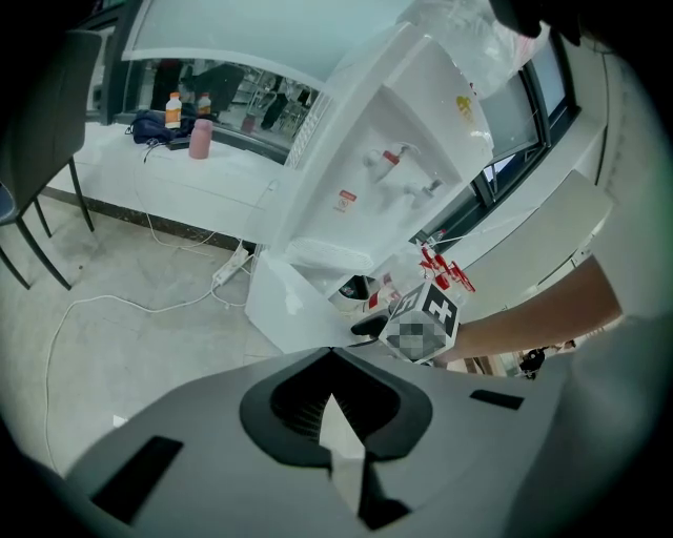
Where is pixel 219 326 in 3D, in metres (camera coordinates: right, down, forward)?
(-0.434, 0.216, 0.502)

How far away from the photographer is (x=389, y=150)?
0.598 ft

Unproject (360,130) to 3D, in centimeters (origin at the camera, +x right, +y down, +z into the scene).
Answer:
(3.6, -19.4, 18.0)

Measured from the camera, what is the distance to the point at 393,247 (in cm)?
39.6

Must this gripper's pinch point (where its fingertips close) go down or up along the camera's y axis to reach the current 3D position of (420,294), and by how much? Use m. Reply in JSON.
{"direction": "up", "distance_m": 0.023}

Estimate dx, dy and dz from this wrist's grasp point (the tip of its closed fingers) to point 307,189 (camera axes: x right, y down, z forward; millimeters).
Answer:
(-48, -171, 109)

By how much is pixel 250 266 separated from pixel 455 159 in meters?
0.80

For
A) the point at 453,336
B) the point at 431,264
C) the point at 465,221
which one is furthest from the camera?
the point at 465,221

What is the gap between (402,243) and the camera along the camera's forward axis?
38.2 centimetres

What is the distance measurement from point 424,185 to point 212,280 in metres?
0.79

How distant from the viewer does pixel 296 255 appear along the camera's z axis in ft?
1.04

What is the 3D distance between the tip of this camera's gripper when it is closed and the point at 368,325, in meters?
0.20

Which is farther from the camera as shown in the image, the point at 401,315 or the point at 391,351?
the point at 391,351

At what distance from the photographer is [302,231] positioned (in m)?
0.32

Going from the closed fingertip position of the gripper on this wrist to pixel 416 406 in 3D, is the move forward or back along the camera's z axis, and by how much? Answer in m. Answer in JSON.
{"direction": "back", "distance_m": 0.068}

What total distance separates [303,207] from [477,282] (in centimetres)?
143.1

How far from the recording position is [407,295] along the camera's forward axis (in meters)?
0.21

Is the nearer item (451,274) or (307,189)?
(307,189)

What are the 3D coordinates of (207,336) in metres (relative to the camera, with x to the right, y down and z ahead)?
(-0.458, 0.245, 0.457)

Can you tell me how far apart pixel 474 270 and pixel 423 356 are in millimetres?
1370

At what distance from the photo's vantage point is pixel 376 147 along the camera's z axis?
0.21 m

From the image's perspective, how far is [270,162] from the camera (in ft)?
2.08

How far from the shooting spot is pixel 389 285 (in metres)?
0.85

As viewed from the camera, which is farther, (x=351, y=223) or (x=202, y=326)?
(x=202, y=326)

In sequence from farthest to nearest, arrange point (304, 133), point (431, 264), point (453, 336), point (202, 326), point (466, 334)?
1. point (431, 264)
2. point (202, 326)
3. point (304, 133)
4. point (466, 334)
5. point (453, 336)

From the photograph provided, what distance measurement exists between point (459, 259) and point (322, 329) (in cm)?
142.6

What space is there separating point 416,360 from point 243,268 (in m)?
0.73
